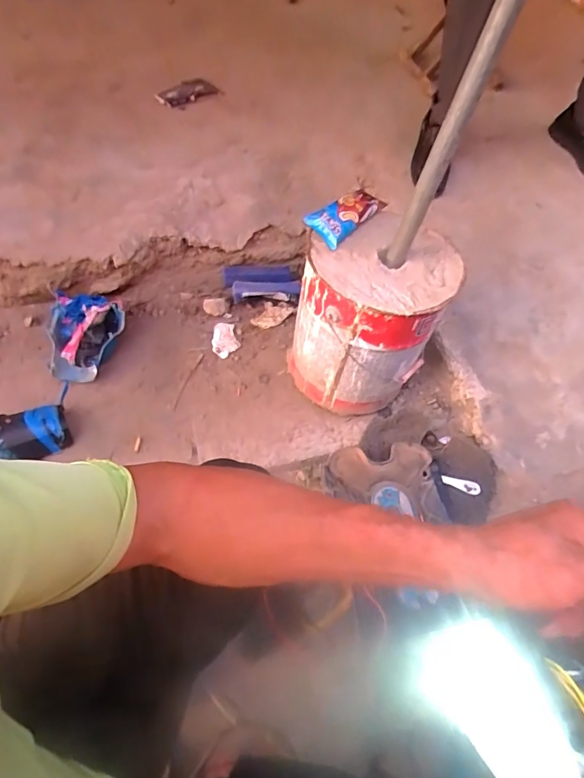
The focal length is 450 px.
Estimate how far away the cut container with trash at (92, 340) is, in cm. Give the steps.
Edges: (74, 299), (74, 383)
Physical span ≈ 20.3 cm
Span in the image = 383 - 299 = 84 px
Depth = focal length × physical span / span in the image = 450 × 20.3 / 84 = 108.8 cm
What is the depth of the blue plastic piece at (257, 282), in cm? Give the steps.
Edges: (224, 285), (300, 280)
Physical span ≈ 20.5 cm
Span in the image = √((300 - 224)² + (285 - 280)²) = 76 px
Depth = focal length × physical span / span in the image = 450 × 20.5 / 76 = 121.4 cm
